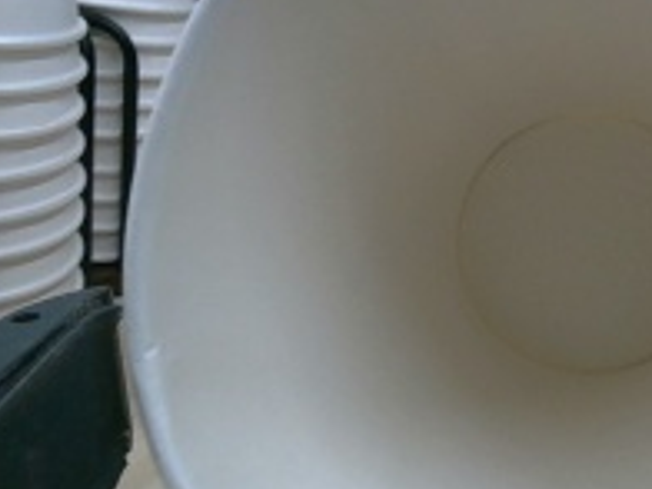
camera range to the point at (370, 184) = 4.3 in
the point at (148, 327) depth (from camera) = 3.3 in
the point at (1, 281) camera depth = 10.0 in
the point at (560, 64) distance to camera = 4.1 in
